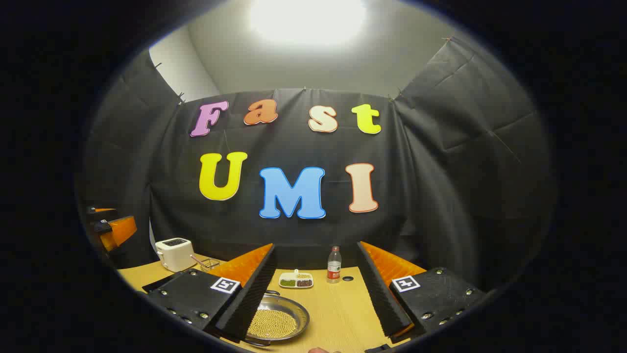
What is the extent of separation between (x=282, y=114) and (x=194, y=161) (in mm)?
695

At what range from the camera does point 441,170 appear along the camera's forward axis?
2.019 ft

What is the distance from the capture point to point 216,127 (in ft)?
2.917

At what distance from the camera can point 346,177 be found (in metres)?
0.860

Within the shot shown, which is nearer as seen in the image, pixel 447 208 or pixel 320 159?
pixel 447 208

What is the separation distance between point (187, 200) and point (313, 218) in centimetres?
82.7

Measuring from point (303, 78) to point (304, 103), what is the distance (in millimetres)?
1607

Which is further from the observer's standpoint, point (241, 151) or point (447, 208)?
point (241, 151)

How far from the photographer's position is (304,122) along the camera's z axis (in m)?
0.925

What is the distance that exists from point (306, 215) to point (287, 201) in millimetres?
134

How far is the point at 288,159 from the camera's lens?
86.8 cm

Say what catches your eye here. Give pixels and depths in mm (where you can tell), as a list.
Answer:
- white toaster [175, 254]
- bottle [334, 264]: 601 mm
- pot [277, 321]
- small loop handle [272, 292]: 472 mm
- divided dish [296, 280]: 596 mm

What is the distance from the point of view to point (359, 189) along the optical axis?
84.4cm

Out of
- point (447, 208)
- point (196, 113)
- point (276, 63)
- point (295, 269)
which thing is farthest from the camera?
point (276, 63)

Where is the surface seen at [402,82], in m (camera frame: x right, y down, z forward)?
(1.383, -1.751, 1.726)

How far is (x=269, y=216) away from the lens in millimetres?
795

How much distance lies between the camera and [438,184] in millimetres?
619

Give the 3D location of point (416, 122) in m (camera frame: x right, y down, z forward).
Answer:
(0.647, -0.417, 0.795)
